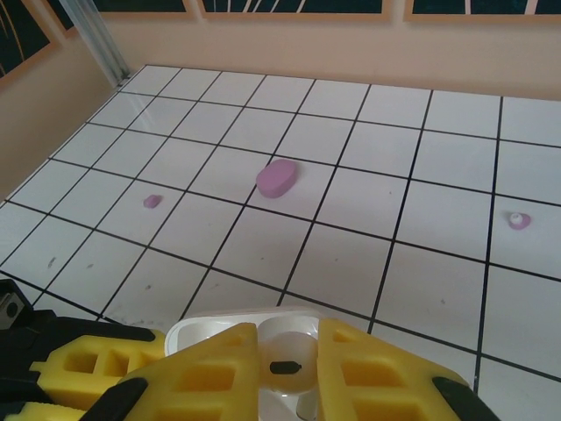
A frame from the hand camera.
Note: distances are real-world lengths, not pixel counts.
**Question:** What's the spatial distance between the point at (61,70) and the point at (438,194)? Roughly is fine. Use a full sentence.
**Answer:** The point at (61,70) and the point at (438,194) are 29 inches apart.

**Question:** Say whether the point at (83,350) is located less than 10 inches from the camera that shot this. Write 1 for yes and 0 for no.
**Answer:** 1

**Question:** how far behind the point at (496,161), depth-wise, is the point at (334,17)? Roughly is fine. Use a full sentence.
**Answer:** Relative to the point at (496,161), the point at (334,17) is further back by 3 inches.

**Question:** What depth does the camera see the point at (61,70) at? Roughly is fine. Use a full sentence.
**Answer:** The point at (61,70) sits 27 inches from the camera.

**Question:** From the camera's viewpoint, is the point at (183,198) closer in than the point at (438,194)? Write 1 for yes and 0 for no.
**Answer:** 0

**Question:** Estimate the distance that separates the point at (347,346) and the point at (83,350). Roughly is fine. Use a full sentence.
**Answer:** As the crow flies, the point at (347,346) to the point at (83,350) is 4 inches.

